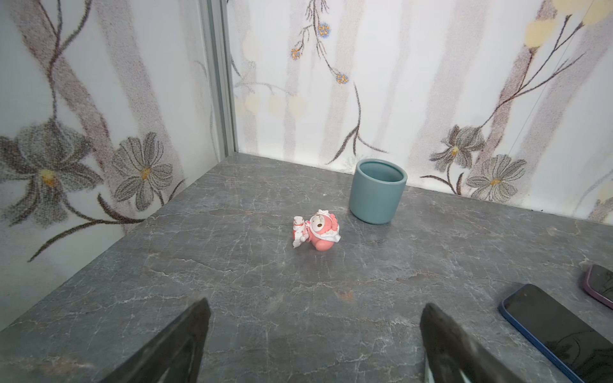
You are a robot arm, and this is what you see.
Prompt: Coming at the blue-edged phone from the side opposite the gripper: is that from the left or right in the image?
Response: right

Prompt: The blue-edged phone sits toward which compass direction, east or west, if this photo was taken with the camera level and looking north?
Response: east

